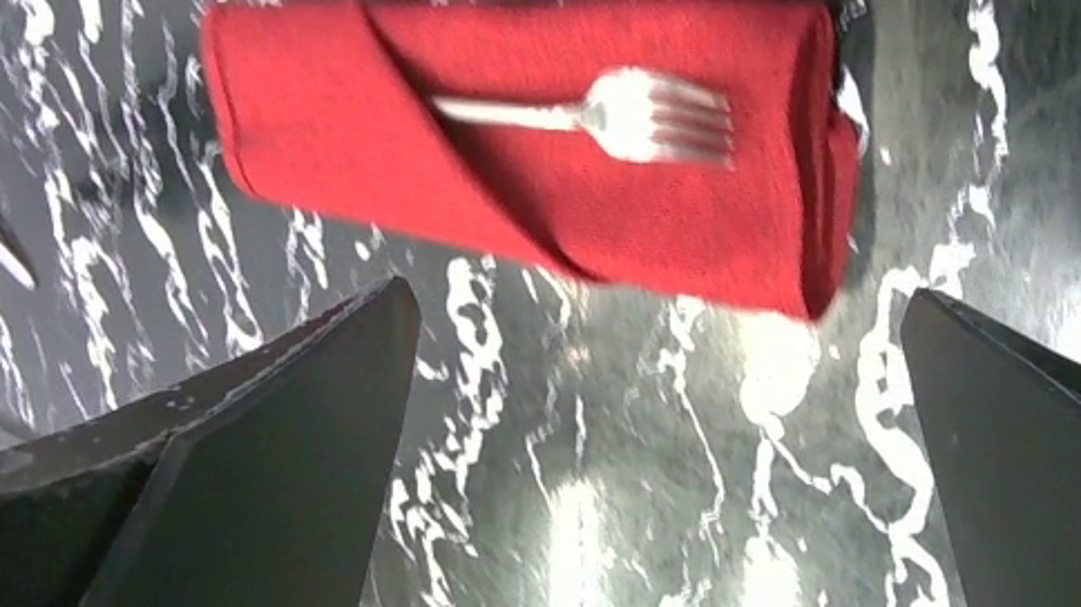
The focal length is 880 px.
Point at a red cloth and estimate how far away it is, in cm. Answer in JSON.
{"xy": [318, 81], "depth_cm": 32.1}
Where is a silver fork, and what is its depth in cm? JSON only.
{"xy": [644, 117], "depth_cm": 26.2}
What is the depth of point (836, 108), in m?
0.25
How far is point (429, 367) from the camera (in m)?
0.37
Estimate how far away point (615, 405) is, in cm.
32.5
